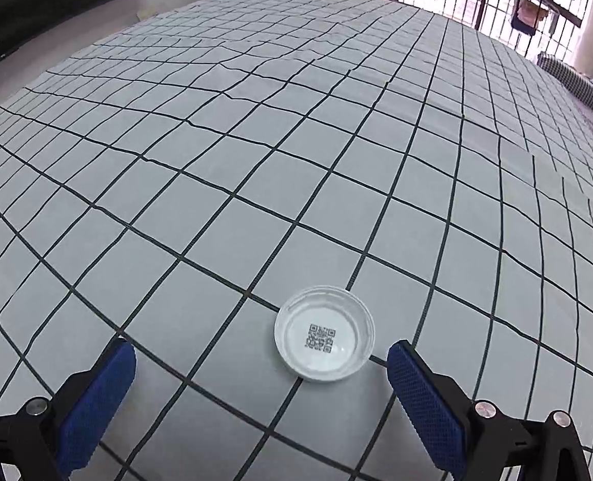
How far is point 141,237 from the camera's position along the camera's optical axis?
155 mm

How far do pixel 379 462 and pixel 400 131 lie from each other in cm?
22.2

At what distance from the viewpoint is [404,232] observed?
169mm

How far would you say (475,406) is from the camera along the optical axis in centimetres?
6.8

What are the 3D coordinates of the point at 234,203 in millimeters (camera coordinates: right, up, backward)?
(-34, 21, -173)

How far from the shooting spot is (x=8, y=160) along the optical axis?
0.197 m

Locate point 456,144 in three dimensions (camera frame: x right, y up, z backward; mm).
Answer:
(135, 80, -229)

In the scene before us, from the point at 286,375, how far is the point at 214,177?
0.122 meters

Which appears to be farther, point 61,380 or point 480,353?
point 480,353

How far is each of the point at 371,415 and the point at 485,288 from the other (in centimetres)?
9.5

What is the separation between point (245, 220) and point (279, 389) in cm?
8.9

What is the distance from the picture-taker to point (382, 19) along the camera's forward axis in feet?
1.531

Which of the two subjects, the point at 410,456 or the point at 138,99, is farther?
the point at 138,99

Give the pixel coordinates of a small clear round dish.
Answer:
(325, 334)

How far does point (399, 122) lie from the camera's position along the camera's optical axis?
0.775ft

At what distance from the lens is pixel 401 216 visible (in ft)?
0.579

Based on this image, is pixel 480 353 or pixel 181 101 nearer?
pixel 480 353

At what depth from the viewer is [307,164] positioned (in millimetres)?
196

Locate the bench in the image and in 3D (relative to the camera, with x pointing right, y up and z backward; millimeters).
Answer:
(261,141), at (-23, 68, -208)
